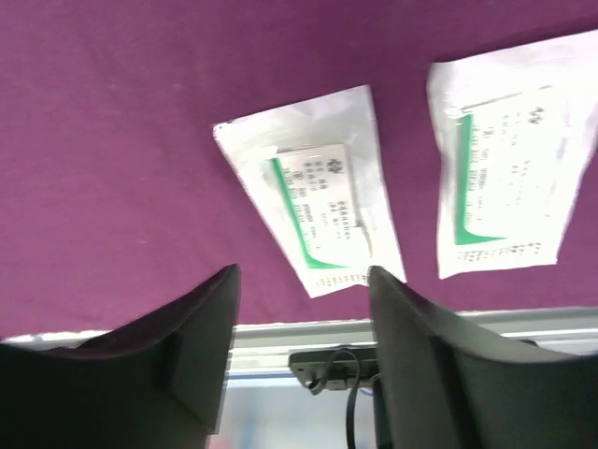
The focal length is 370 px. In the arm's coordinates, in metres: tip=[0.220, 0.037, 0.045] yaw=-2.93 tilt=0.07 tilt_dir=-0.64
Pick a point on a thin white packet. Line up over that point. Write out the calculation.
Thin white packet: pixel (304, 158)
Spot straight below the gripper: (307, 210)
Offset right in the image ≈ -0.002 m
Offset up in the image ≈ 0.030 m
Image right, in the arm's axes = (cos(yaw), sin(yaw)) = (cos(-2.93), sin(-2.93)) = (-0.978, -0.210)
Image up, in the arm's axes = (-sin(yaw), cos(yaw)) = (0.210, -0.978)
Move = offset right × image right + offset up × image up = -0.002 × (-0.978, -0.210) + 0.030 × (0.210, -0.978) = (0.008, -0.029) m
Goal = tip + move = (0.220, 0.037) + (0.008, -0.029) = (0.228, 0.008) m
Distance to move = √(0.008² + (-0.029)²) = 0.030 m
Already lined up (within 0.02 m)? 0.030 ≥ 0.02, so no
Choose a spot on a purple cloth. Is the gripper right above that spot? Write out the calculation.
Purple cloth: pixel (125, 206)
Spot straight below the gripper: (307, 210)
Offset right in the image ≈ -0.089 m
Offset up in the image ≈ -0.001 m
Image right, in the arm's axes = (cos(yaw), sin(yaw)) = (cos(-2.93), sin(-2.93)) = (-0.978, -0.210)
Image up, in the arm's axes = (-sin(yaw), cos(yaw)) = (0.210, -0.978)
Move = offset right × image right + offset up × image up = -0.089 × (-0.978, -0.210) + (-0.001) × (0.210, -0.978) = (0.087, 0.020) m
Goal = tip + move = (0.220, 0.037) + (0.087, 0.020) = (0.307, 0.057) m
Distance to move = √(0.087² + 0.020²) = 0.089 m
Lined up (within 0.02 m)? 0.089 ≥ 0.02, so no
